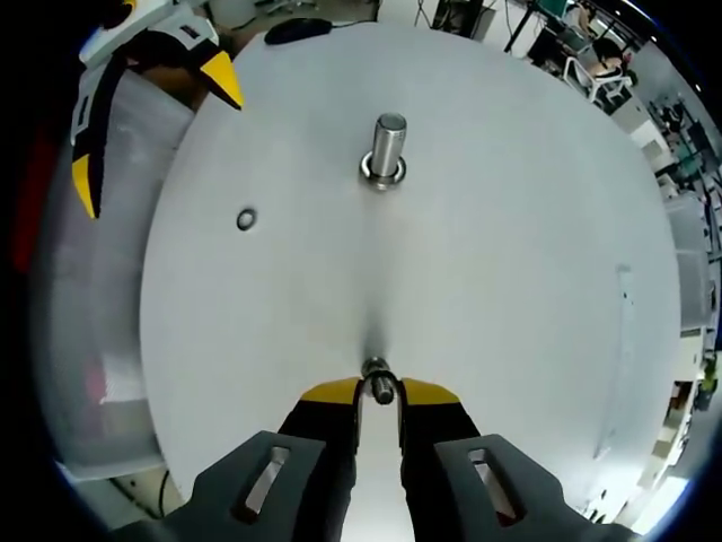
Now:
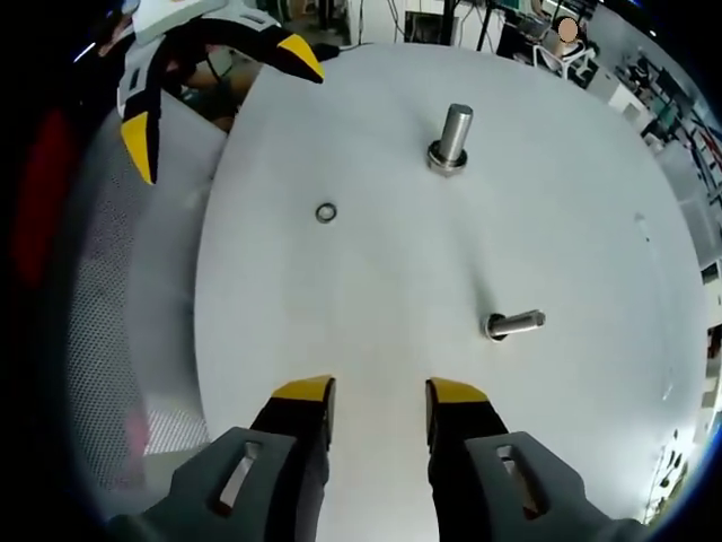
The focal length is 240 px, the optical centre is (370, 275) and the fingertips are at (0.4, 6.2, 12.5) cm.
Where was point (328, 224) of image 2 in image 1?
[247, 232]
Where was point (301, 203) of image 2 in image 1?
[226, 208]
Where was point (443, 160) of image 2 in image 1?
[377, 176]
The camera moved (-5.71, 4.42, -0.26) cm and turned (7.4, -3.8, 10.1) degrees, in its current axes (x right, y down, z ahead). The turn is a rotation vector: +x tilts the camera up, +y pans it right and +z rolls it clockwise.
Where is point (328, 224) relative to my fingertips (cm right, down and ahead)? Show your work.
In image 1: (247, 232)
Lens distortion: too large to triangulate
Depth by eye ≈ 18.1 cm
Right of the camera ≈ -3.3 cm
Down from the camera ≈ -4.0 cm
From the fingertips = (right, down, depth) - fingertips = (-3.3, -4.0, 18.1) - (0.4, 6.2, 12.5) = (-3.7, -10.2, 5.6) cm
Between the fingers? no
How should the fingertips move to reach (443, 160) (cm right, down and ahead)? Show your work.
In image 1: (377, 176)
Lens distortion: too large to triangulate
Depth by eye ≈ 17.8 cm
Right of the camera ≈ 6.1 cm
Down from the camera ≈ -9.6 cm
From the fingertips = (right, down, depth) - fingertips = (6.1, -9.6, 17.8) - (0.4, 6.2, 12.5) = (5.7, -15.8, 5.3) cm
Between the fingers? no
